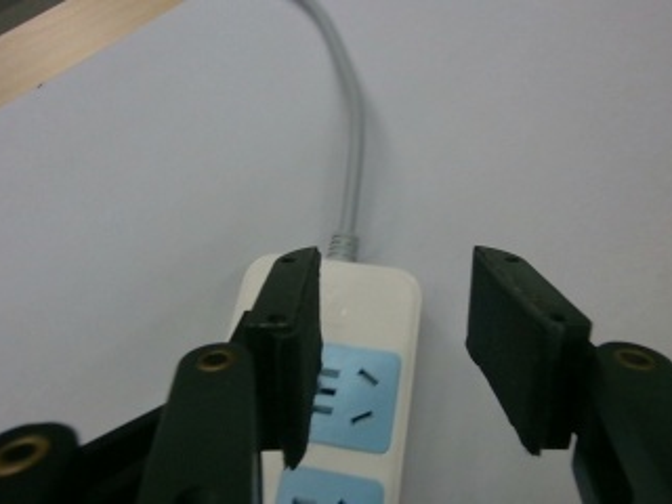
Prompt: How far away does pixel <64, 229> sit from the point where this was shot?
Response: 23.9 centimeters

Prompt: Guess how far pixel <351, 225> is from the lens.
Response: 22.1 centimeters

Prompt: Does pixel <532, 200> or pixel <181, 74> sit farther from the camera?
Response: Pixel <181, 74>

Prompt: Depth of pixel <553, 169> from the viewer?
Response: 22.4 centimeters

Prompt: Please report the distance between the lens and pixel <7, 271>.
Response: 23.2 centimeters

